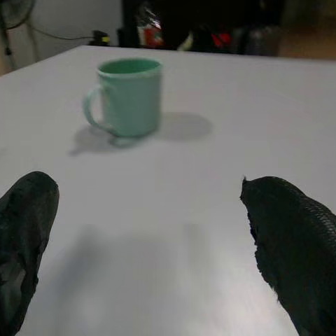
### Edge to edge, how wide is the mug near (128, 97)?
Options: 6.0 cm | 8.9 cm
8.9 cm

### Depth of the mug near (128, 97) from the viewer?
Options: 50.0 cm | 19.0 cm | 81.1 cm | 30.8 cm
30.8 cm

